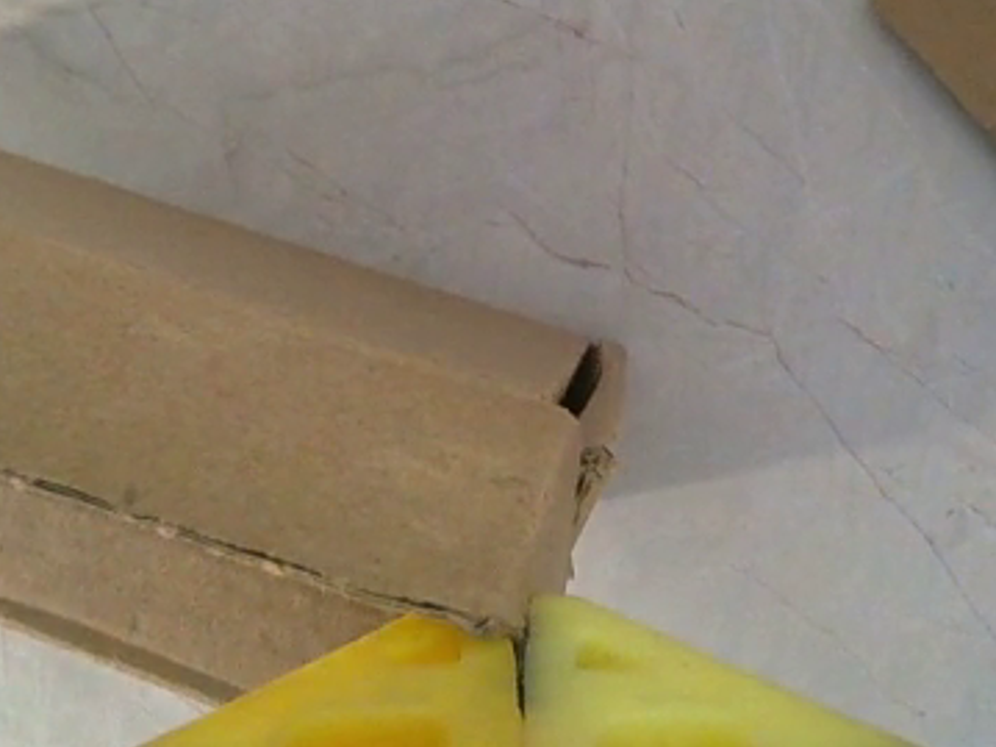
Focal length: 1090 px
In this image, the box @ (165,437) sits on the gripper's left.
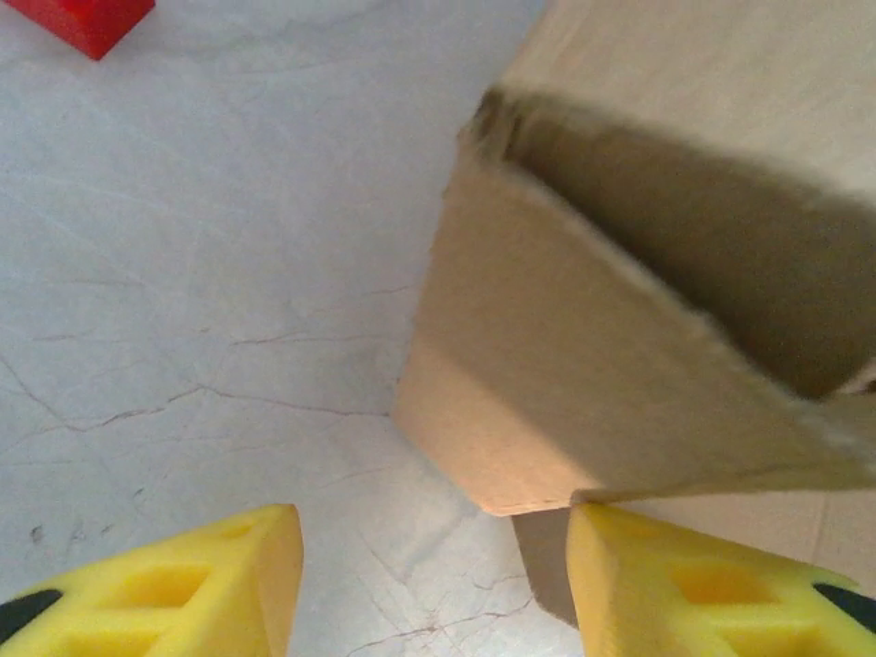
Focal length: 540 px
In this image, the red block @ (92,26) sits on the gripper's left.
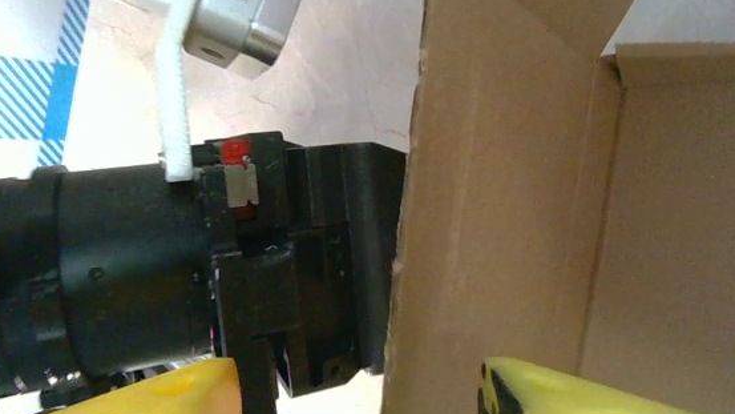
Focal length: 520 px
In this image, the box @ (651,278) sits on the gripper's right.
